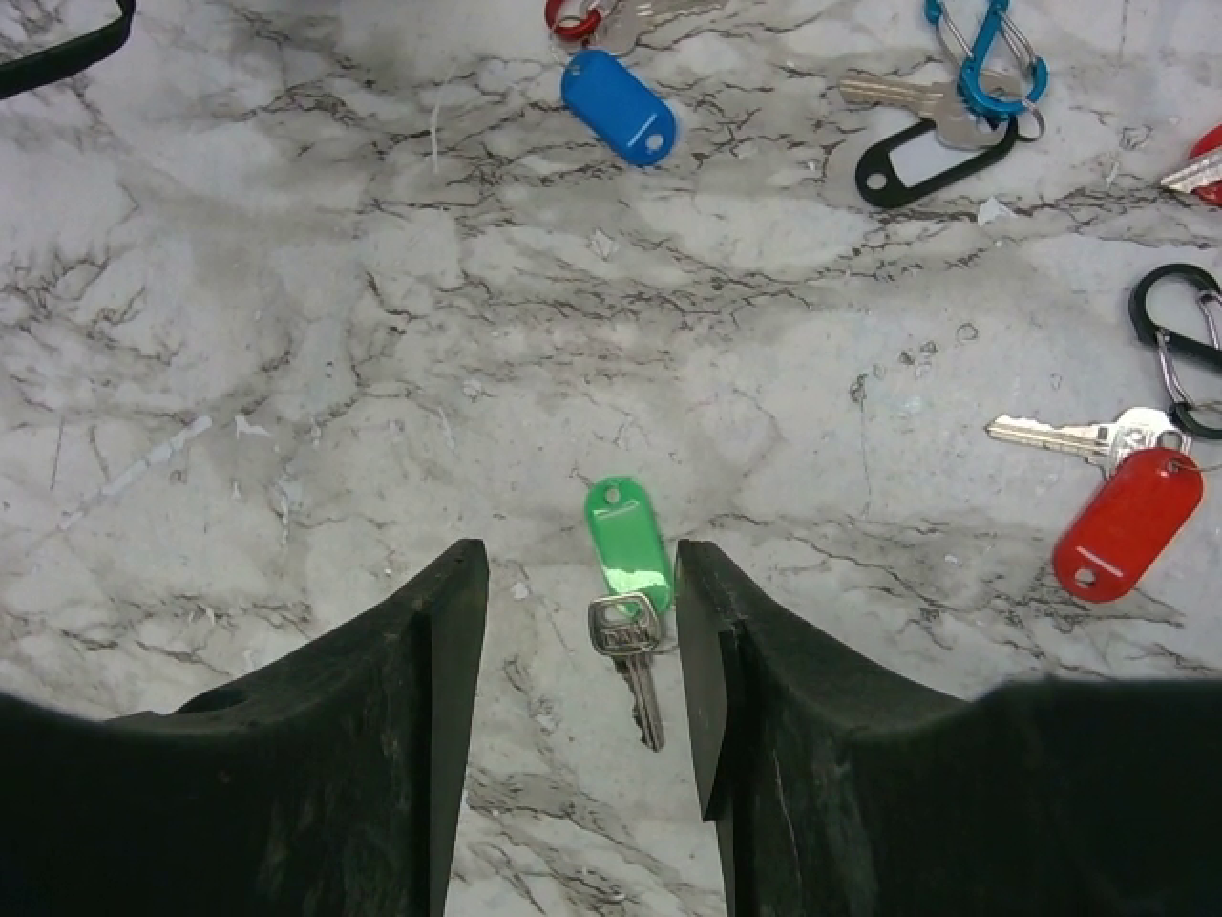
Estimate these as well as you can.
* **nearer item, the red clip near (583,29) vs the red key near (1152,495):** the red key
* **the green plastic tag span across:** 2.2 centimeters
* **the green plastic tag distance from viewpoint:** 25.0 centimeters
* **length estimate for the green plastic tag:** 4.0 centimeters
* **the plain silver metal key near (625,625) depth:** 25.0 centimeters
